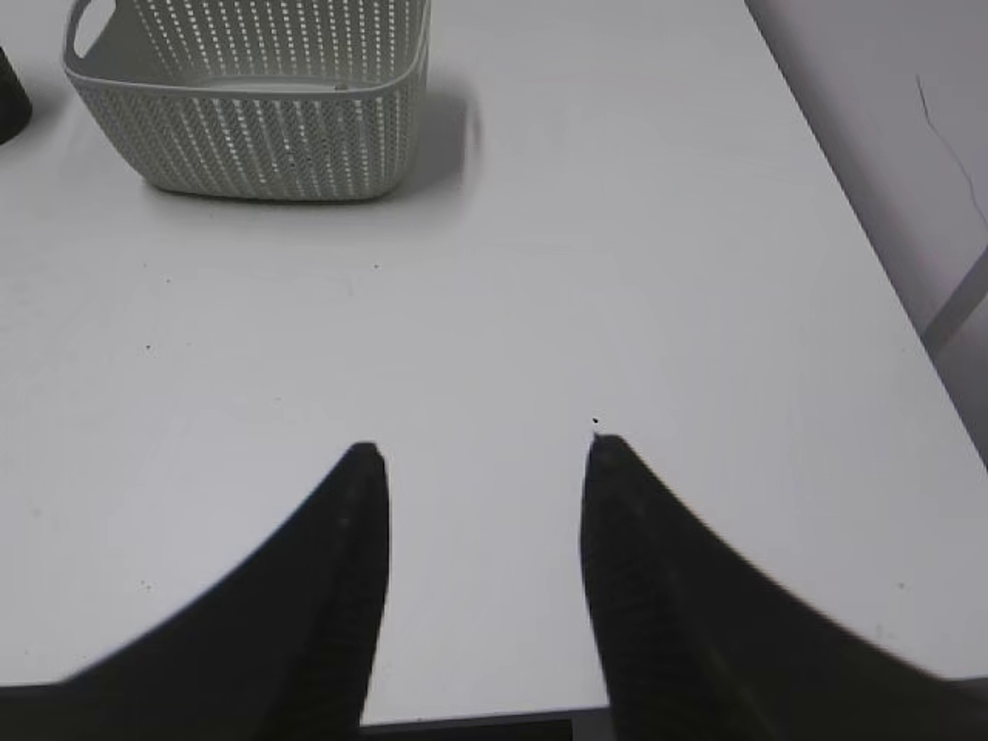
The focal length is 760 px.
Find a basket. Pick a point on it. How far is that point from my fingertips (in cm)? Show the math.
Where the fingertips would meet: at (490, 500), depth ≈ 12.1 cm
Basket: at (235, 99), depth ≈ 41.1 cm
Forward = object depth − fingertip depth = 41.1 − 12.1 = 29.0 cm
Right of the fingertips ≈ -14.0 cm
Down from the fingertips ≈ -15.6 cm
Straight-line distance = √(forward² + right² + down²) = √(29.0² + (-14.0)² + (-15.6)²) = 35.8 cm
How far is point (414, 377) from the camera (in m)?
0.403
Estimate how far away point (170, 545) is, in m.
0.347
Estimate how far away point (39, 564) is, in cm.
34.2
